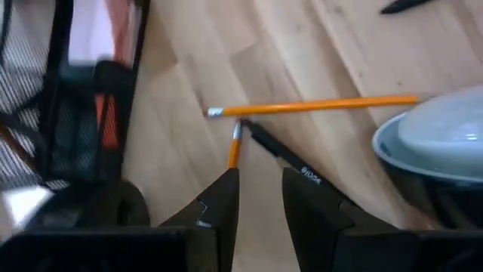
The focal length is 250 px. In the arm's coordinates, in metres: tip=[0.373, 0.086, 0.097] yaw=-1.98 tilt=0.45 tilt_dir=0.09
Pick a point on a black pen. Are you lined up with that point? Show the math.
Black pen: pixel (275, 147)
Going straight down, the gripper lands at: (283, 164)
Offset right in the picture ≈ -0.005 m
Offset up in the picture ≈ 0.015 m
Picture right, in the arm's axes = (cos(yaw), sin(yaw)) = (cos(-1.98), sin(-1.98)) = (-0.398, -0.917)
Picture up, in the arm's axes = (-sin(yaw), cos(yaw)) = (0.917, -0.398)
Move = offset right × picture right + offset up × picture up = -0.005 × (-0.398, -0.917) + 0.015 × (0.917, -0.398) = (0.016, -0.001) m
New position = tip + move = (0.373, 0.086) + (0.016, -0.001) = (0.389, 0.085) m
Distance to move = √(0.016² + (-0.001)²) = 0.016 m
Lined up (within 0.02 m)? 0.016 < 0.02, so yes
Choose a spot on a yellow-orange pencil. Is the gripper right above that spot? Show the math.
Yellow-orange pencil: pixel (363, 102)
Going straight down, the gripper lands at: (283, 164)
Offset right in the picture ≈ 0.067 m
Offset up in the picture ≈ 0.052 m
Picture right, in the arm's axes = (cos(yaw), sin(yaw)) = (cos(-1.98), sin(-1.98)) = (-0.398, -0.917)
Picture up, in the arm's axes = (-sin(yaw), cos(yaw)) = (0.917, -0.398)
Move = offset right × picture right + offset up × picture up = 0.067 × (-0.398, -0.917) + 0.052 × (0.917, -0.398) = (0.021, -0.082) m
New position = tip + move = (0.373, 0.086) + (0.021, -0.082) = (0.394, 0.004) m
Distance to move = √(0.021² + (-0.082)²) = 0.085 m
Lined up (within 0.02 m)? 0.085 ≥ 0.02, so no
